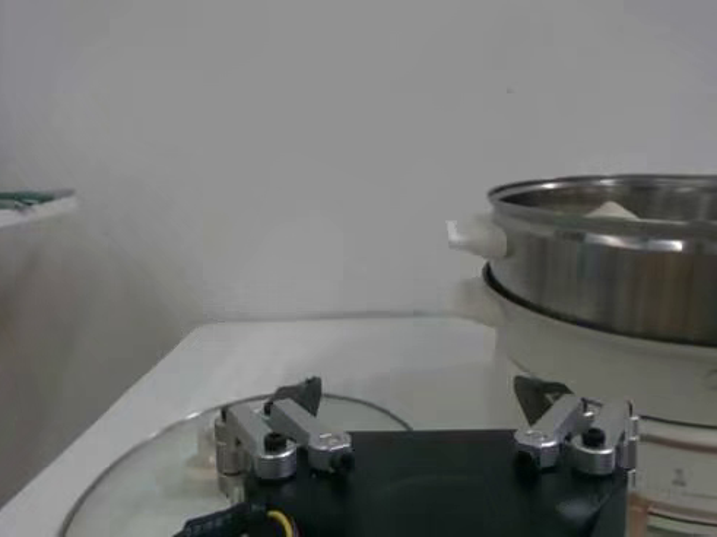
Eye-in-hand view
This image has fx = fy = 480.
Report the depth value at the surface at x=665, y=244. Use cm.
26.4 centimetres
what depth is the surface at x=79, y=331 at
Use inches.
32.6 inches
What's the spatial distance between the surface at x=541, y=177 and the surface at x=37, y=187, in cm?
75.0 centimetres
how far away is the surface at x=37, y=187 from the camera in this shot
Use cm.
75.8 centimetres
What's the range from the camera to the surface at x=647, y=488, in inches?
11.7 inches
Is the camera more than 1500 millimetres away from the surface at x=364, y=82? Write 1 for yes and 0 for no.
0
